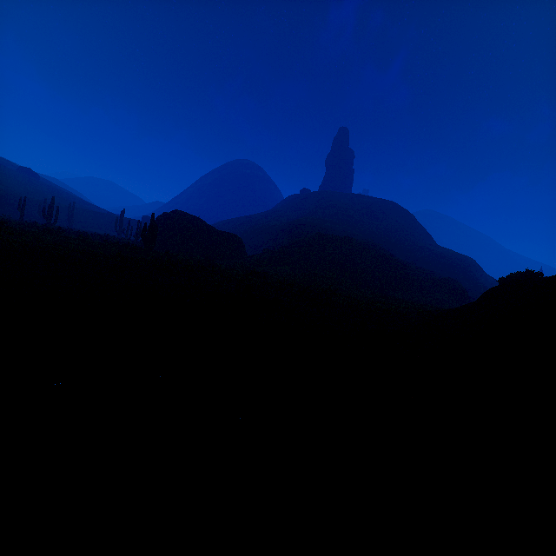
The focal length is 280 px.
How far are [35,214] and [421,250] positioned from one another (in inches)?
2963

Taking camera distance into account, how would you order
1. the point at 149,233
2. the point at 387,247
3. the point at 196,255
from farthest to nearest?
the point at 387,247 > the point at 196,255 > the point at 149,233

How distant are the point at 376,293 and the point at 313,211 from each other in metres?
44.2

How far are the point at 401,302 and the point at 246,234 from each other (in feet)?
140

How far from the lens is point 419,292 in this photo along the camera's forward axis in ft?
105

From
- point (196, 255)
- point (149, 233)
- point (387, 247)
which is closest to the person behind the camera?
point (149, 233)

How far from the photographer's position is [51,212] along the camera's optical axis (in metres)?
34.3

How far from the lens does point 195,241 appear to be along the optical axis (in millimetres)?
30047

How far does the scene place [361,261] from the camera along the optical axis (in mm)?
34531

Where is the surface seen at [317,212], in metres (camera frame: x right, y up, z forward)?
(9.29, 15.41, 65.31)

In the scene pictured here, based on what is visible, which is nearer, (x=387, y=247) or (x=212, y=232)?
(x=212, y=232)

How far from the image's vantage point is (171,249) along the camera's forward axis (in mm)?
29531

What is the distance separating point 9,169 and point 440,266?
104977 mm

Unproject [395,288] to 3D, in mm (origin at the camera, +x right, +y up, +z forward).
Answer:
(13279, -1225, 31359)

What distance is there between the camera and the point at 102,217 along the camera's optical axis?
64.1 metres

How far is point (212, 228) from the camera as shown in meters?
31.1

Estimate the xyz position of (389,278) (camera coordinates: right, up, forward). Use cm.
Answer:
(1303, -5, 3244)

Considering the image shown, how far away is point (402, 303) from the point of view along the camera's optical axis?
66.5 feet

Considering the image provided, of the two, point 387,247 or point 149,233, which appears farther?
point 387,247

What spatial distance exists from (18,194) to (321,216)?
61.9 m

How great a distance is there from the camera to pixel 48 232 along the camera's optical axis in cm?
1933

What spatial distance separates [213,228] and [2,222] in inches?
783
